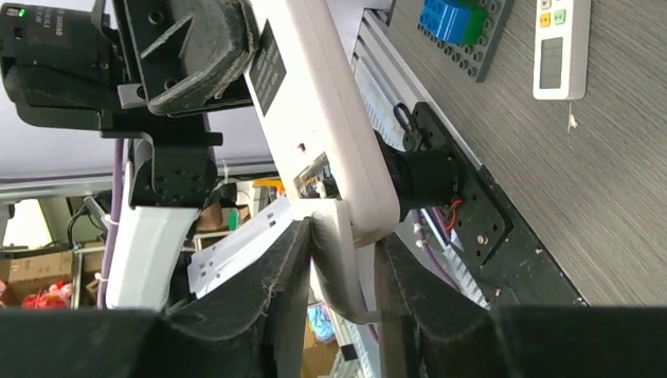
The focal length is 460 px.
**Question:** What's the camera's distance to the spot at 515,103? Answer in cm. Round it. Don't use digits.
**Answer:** Forty centimetres

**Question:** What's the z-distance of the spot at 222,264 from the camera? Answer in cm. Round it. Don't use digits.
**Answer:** Forty-nine centimetres

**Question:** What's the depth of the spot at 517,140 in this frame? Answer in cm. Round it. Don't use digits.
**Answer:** Forty-one centimetres

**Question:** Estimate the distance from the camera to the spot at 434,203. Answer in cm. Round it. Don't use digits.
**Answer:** Forty-eight centimetres

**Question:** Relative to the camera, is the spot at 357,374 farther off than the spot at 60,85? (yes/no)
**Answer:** Yes

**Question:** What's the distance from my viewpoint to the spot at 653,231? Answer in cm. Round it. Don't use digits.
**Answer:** Twenty-nine centimetres

